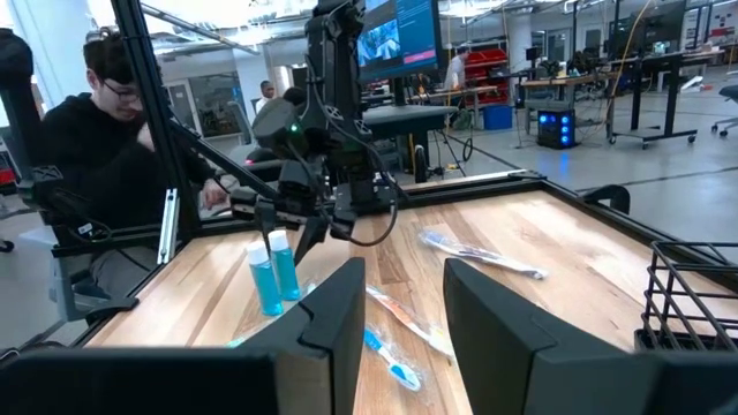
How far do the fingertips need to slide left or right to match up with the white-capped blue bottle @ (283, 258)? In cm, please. left by 11.2 centimetres
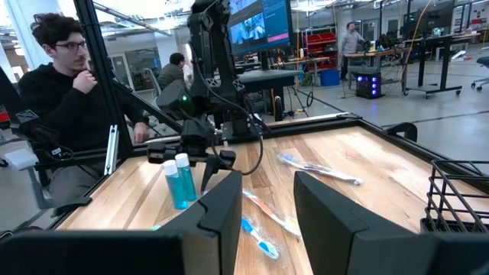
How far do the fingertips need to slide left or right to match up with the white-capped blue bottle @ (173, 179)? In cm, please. left by 13.6 centimetres
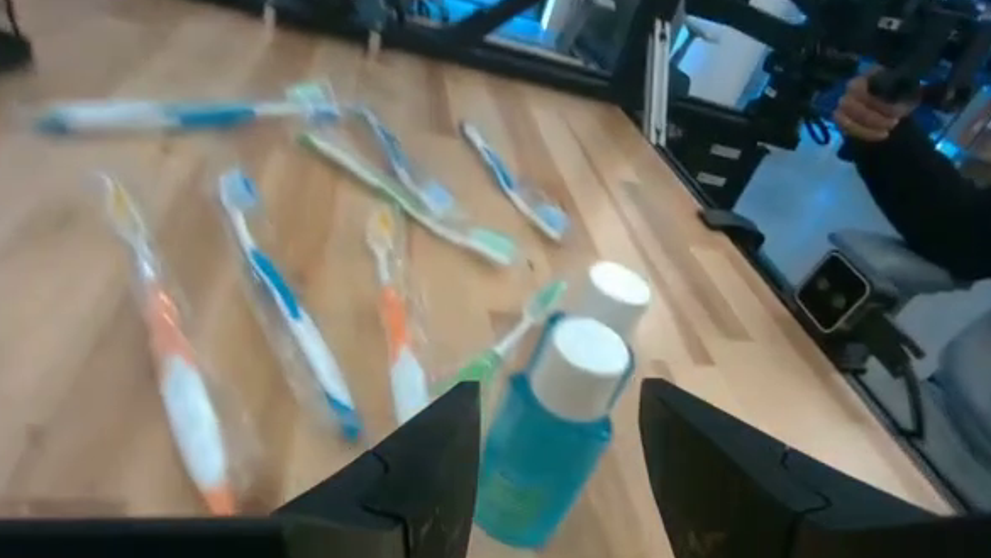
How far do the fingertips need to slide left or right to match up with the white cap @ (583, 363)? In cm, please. right by 0.7 centimetres
